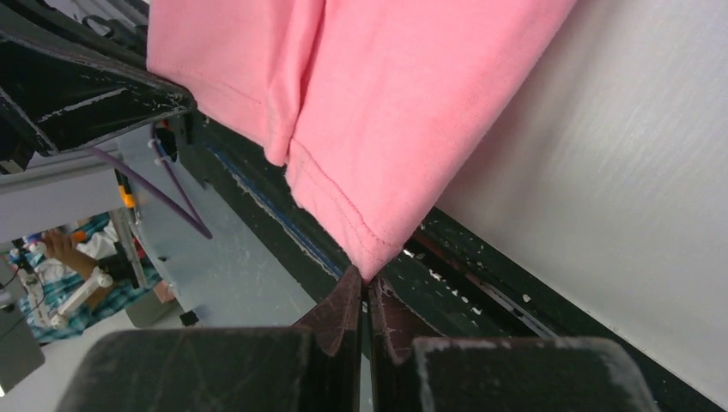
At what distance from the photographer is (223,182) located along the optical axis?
358mm

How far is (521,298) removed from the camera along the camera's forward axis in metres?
0.164

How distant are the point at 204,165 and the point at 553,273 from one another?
0.344 m

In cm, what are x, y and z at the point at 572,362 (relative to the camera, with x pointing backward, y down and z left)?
(-3.2, 1.3, -1.7)

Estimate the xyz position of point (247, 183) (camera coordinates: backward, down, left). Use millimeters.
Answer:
(-322, -24, 107)

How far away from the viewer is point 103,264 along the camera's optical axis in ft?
4.743

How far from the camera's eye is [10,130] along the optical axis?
0.194 metres

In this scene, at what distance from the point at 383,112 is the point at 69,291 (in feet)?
5.896

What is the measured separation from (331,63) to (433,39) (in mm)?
57

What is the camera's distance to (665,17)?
96 millimetres

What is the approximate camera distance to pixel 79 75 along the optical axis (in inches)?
7.67

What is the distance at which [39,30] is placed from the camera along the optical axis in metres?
0.181

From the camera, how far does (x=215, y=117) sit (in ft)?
0.753

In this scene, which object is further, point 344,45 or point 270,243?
point 270,243

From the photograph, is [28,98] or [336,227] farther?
[28,98]

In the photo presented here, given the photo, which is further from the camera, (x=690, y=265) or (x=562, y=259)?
(x=562, y=259)

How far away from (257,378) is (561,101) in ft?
0.414

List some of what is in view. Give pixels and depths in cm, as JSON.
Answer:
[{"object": "pink t-shirt", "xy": [386, 103], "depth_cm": 14.8}]
